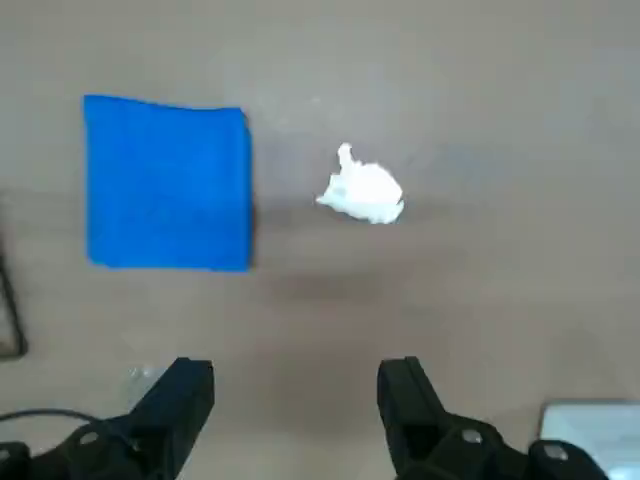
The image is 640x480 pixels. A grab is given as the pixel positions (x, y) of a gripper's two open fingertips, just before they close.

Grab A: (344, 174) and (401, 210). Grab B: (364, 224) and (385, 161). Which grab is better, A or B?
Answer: B

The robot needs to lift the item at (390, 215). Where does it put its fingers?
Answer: [[342, 218], [385, 164]]

